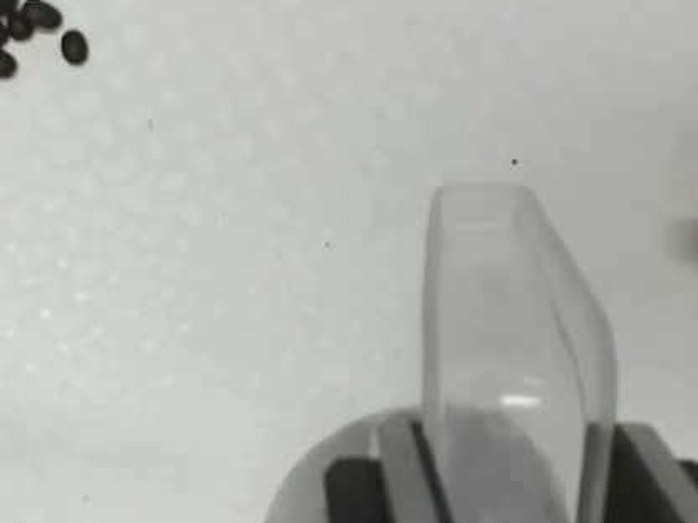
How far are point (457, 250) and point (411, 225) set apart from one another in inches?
6.94

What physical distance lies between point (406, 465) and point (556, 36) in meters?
0.27

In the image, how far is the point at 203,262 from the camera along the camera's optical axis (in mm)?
375

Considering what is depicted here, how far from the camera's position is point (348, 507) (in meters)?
0.15

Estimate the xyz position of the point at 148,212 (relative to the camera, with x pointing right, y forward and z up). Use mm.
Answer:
(-62, 377, 15)

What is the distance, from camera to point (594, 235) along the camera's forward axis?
38.6 cm

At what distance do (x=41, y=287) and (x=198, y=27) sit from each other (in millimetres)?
95

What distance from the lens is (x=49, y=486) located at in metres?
0.36

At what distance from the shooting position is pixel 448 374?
0.606 feet

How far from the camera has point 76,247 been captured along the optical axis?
1.224ft

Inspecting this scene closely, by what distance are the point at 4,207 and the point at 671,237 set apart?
0.20 metres

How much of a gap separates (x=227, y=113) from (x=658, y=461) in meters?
0.25

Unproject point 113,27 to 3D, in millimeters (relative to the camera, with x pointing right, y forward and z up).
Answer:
(-74, 388, 72)

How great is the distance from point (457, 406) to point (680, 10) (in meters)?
0.26

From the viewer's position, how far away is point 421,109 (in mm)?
390

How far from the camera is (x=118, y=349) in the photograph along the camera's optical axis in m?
0.37

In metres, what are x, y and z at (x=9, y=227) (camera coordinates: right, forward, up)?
(-0.104, 0.373, 0.010)

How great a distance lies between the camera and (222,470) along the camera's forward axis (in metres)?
0.36
